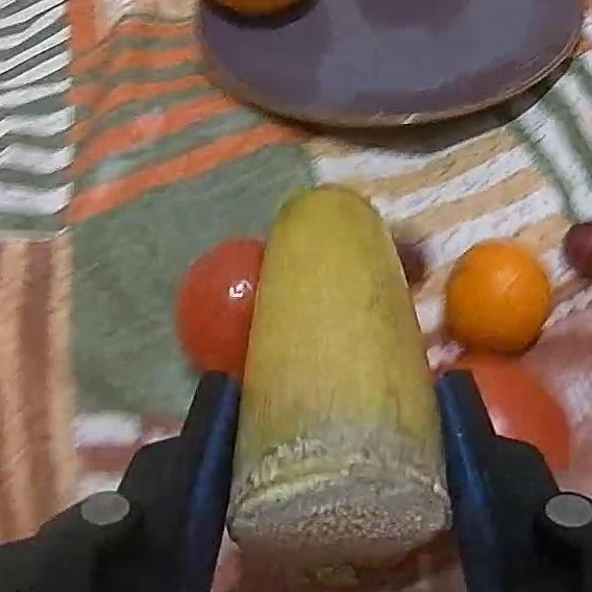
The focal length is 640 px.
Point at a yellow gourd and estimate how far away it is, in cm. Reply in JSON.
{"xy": [341, 440], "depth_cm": 8.8}
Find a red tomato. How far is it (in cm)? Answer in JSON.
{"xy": [220, 285], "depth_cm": 18.1}
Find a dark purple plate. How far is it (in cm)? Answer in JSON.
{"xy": [434, 41], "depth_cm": 29.3}
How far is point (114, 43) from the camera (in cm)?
30.5
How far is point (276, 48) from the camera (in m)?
0.294
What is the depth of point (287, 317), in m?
0.122
